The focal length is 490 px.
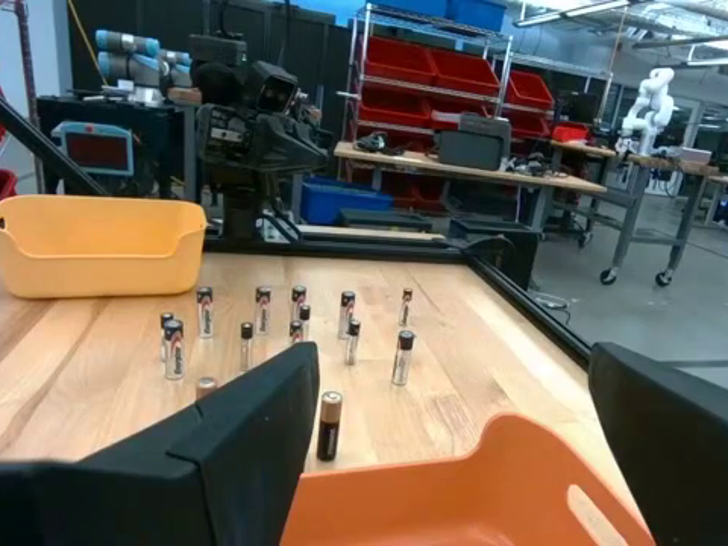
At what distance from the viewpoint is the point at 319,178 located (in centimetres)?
269.0

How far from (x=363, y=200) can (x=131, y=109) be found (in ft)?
3.934

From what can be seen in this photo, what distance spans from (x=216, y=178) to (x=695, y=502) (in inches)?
25.90

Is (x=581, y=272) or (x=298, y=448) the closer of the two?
(x=298, y=448)

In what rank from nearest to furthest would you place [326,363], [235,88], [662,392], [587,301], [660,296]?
[662,392]
[326,363]
[235,88]
[587,301]
[660,296]

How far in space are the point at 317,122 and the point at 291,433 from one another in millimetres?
595

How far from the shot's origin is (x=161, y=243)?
0.629 meters

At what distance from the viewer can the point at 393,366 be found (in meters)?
0.422

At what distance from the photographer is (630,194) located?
2.877 metres

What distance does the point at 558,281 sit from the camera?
9.712ft

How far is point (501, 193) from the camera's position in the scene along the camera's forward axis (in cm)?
286.3

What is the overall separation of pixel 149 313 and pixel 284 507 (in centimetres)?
45.7

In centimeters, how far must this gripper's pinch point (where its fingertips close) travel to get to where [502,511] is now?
20.9

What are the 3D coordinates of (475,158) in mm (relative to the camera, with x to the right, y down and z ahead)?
(618, -631, 2657)

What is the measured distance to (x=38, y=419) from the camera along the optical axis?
1.129 ft

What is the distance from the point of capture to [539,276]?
2988mm

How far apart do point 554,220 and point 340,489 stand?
383.6 centimetres

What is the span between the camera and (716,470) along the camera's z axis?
0.207ft

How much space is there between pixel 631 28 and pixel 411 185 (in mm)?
2911

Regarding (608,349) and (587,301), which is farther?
(587,301)

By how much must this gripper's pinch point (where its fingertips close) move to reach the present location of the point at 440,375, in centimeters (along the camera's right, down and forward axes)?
(4.9, 7.4, 33.5)

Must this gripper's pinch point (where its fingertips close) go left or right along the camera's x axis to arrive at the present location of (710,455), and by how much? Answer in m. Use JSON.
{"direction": "right", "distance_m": 0.028}

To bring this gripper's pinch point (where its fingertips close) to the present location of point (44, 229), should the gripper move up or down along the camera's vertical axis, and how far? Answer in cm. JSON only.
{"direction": "up", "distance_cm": 6.7}

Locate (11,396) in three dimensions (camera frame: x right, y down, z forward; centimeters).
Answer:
(-24.5, 8.6, 36.4)

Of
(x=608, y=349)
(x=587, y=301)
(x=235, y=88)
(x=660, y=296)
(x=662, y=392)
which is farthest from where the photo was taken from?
(x=660, y=296)

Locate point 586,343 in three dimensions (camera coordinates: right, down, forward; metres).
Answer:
(0.232, 0.073, 0.490)

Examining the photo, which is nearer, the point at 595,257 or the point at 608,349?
the point at 608,349
